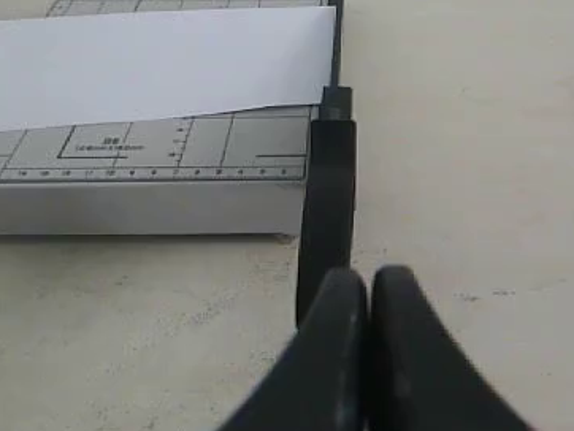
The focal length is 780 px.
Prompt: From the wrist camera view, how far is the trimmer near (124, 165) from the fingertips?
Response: 26.2 cm

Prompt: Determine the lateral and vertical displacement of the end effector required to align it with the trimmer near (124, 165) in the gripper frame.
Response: left: 11.0 cm / down: 7.6 cm

